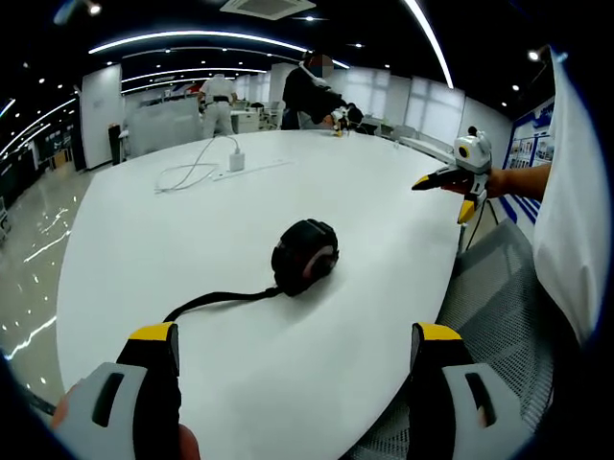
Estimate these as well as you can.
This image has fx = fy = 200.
- What's the depth of the point at (394, 281) in this frame? Use a full sentence.
- From the lens, the point at (394, 281) is about 29.0 cm away.
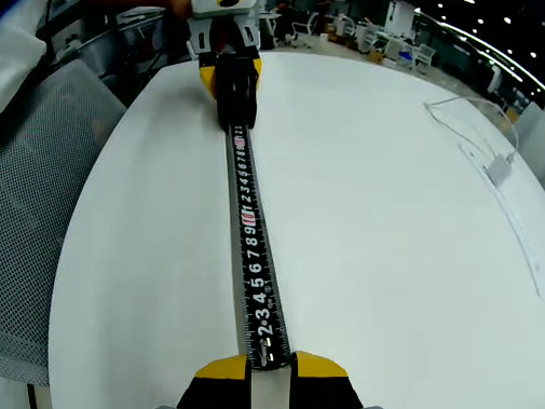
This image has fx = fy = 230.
- What's the depth of the point at (368, 105) in this frame? Use a full sentence.
- From the lens, the point at (368, 105) is about 32.4 cm away.
